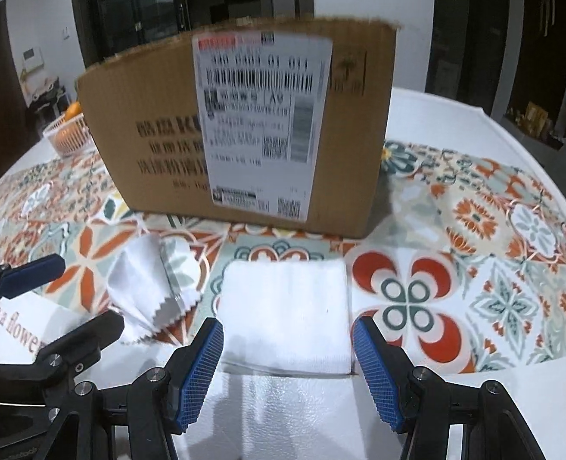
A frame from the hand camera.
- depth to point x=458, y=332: 0.134 meters
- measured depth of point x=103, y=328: 0.100 meters
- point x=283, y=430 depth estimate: 0.107 meters
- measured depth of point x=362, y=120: 0.125 meters
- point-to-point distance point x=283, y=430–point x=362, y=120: 0.164 meters
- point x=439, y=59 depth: 2.287 meters
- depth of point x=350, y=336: 0.140 meters
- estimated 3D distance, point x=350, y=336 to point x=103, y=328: 0.132 meters
